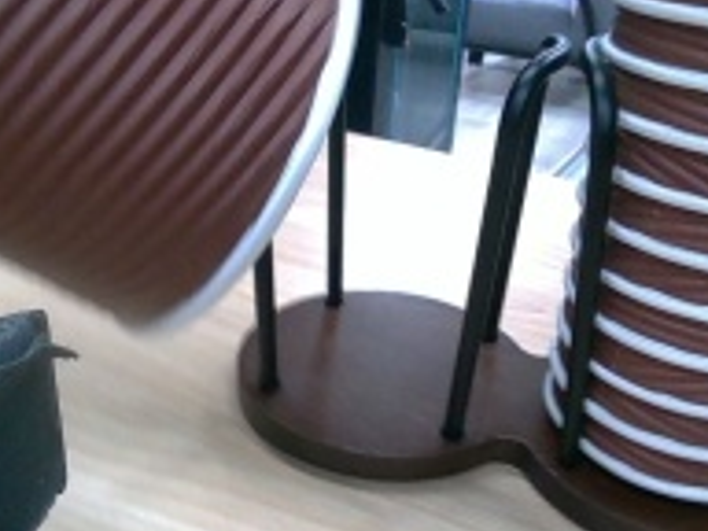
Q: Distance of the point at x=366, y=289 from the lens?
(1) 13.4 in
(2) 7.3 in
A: (1)
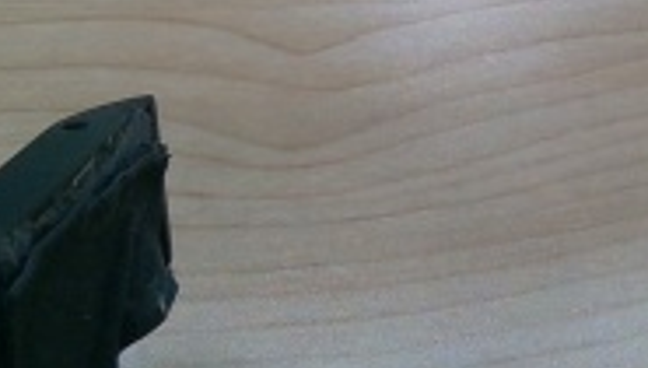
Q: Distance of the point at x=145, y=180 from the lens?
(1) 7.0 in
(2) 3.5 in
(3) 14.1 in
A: (2)
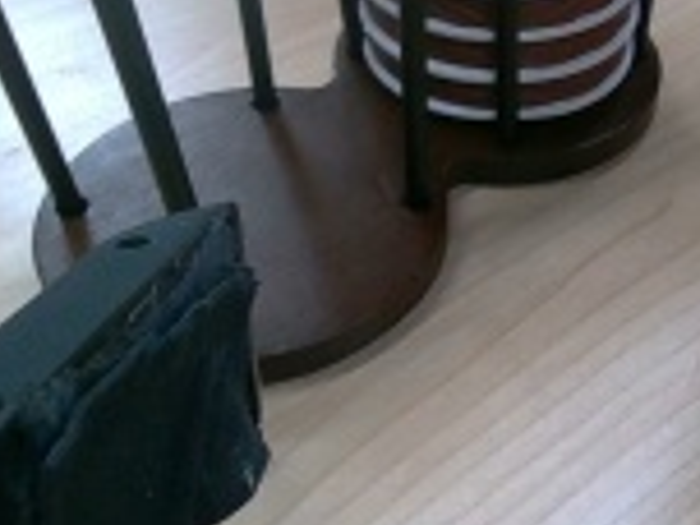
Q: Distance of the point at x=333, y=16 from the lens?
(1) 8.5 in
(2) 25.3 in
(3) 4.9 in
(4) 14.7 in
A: (4)
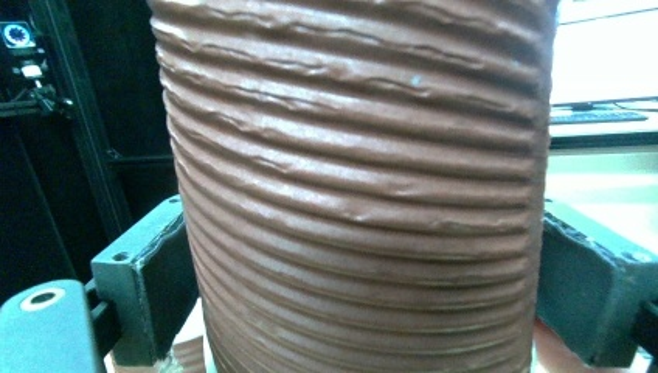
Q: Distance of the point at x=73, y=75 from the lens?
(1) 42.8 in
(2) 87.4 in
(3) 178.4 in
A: (1)
